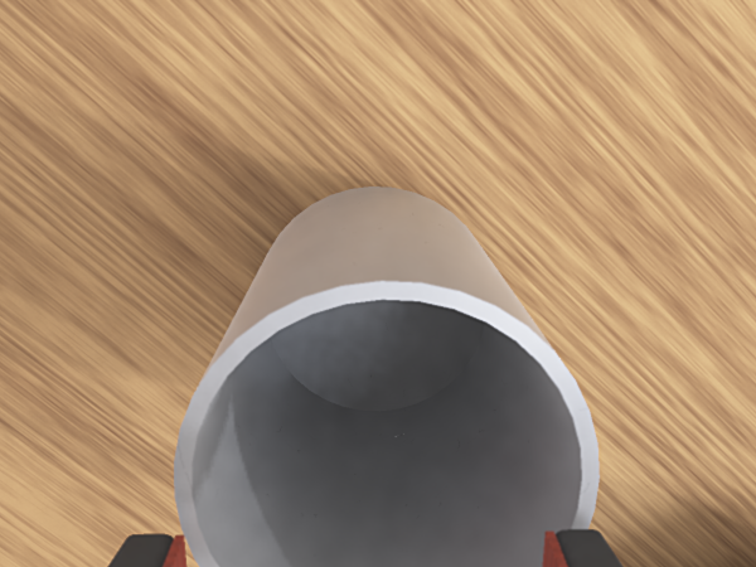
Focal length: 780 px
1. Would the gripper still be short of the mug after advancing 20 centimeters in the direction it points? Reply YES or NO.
NO
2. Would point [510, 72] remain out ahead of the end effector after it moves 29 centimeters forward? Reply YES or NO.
NO
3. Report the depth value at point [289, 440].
around 20.3 centimeters
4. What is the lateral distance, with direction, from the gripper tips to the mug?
0.5 centimeters to the right
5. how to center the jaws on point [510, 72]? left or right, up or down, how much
4.2 centimeters to the right, then 7.5 centimeters up
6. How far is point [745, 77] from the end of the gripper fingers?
around 17.7 centimeters
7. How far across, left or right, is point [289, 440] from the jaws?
2.0 centimeters to the left
